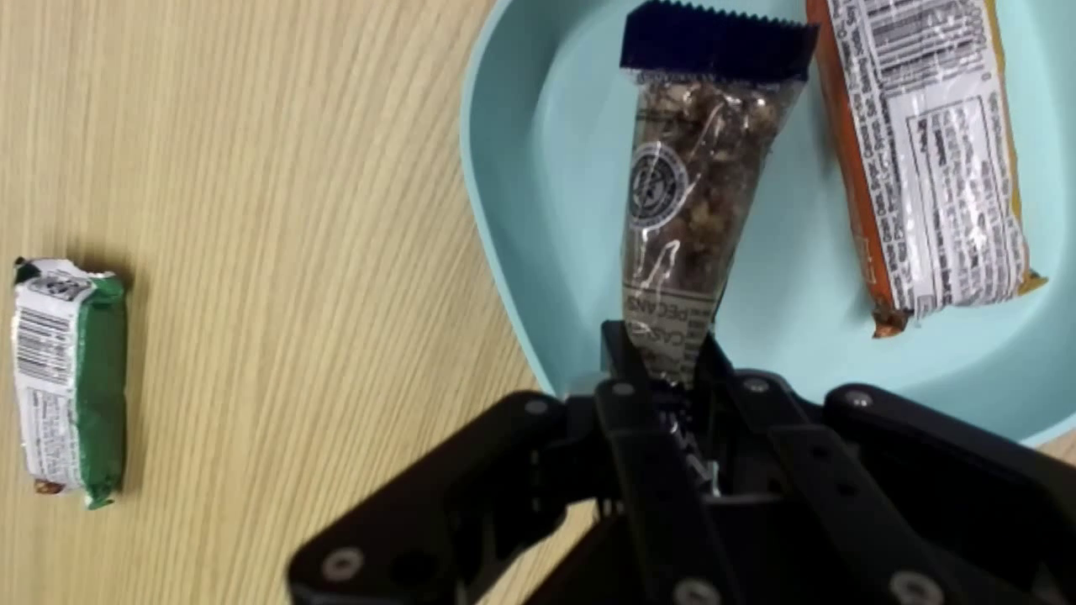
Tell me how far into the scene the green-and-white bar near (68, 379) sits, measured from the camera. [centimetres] 27.0cm
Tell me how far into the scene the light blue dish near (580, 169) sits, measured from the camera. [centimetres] 21.7cm
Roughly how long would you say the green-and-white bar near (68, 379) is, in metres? 0.111m
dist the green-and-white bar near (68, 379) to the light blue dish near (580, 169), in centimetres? 24.3cm
